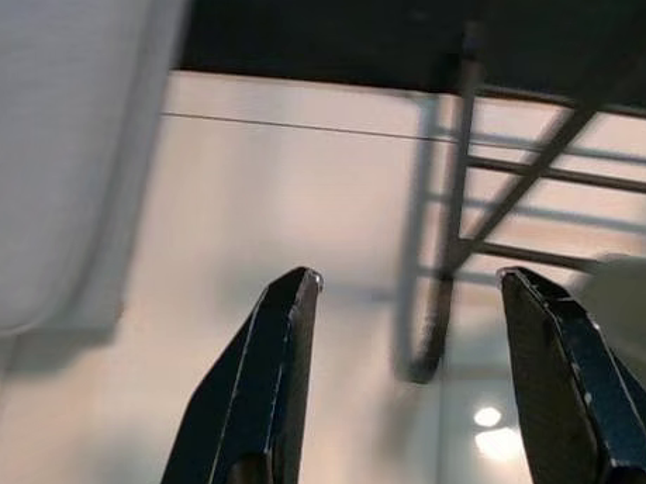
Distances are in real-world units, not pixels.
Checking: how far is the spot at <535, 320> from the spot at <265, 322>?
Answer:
That's roughly 4.4 centimeters.
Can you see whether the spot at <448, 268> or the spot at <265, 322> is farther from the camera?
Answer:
The spot at <448, 268>.
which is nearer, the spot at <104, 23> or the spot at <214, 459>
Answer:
Closer: the spot at <214, 459>
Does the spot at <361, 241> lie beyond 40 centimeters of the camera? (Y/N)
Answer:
Y.
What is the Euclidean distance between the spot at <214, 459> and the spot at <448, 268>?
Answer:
About 60.4 centimeters apart.
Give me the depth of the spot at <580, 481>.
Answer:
I'd estimate 7.4 centimeters.
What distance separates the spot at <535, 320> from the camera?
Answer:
Close to 9.3 centimeters.
